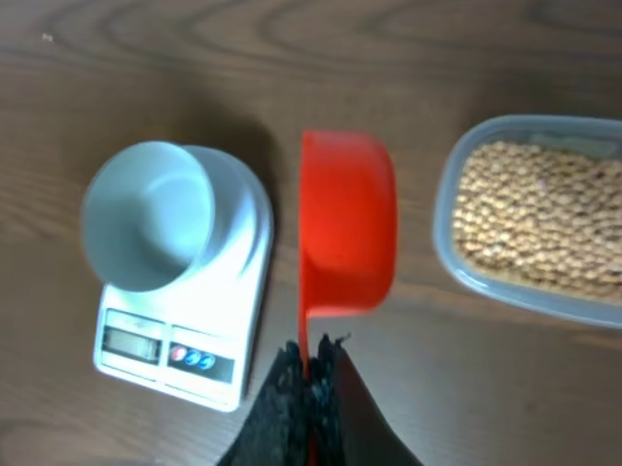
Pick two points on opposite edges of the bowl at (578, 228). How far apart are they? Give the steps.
Real size: about 12.2 cm
Edge pixels: (571, 319), (587, 118)
Size in pixels = sqrt((587 - 571)^2 + (319 - 118)^2) = 202 px
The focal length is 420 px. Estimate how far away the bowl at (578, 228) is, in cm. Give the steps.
Depth = focal length * real size / size in pixels = 420 * 12.2 / 202 = 25.4 cm
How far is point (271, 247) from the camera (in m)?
0.371
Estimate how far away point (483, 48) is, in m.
0.353
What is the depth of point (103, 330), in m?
0.394
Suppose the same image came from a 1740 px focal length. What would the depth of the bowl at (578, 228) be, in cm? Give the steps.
Depth = focal length * real size / size in pixels = 1740 * 12.2 / 202 = 105.1 cm
